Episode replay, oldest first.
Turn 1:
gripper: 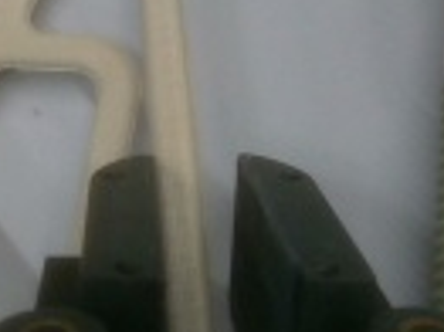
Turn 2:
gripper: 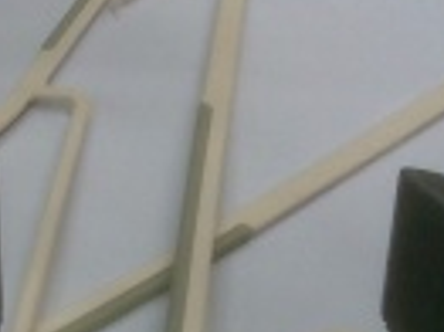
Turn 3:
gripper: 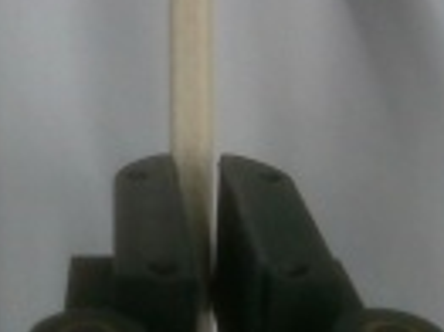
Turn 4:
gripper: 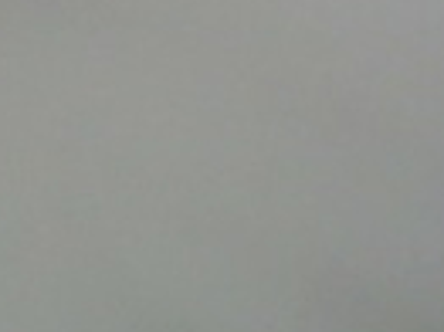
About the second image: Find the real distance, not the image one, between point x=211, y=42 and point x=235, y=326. approximately 5.7 in
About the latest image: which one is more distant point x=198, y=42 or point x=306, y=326 point x=198, y=42
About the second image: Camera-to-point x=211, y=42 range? approximately 13.7 in
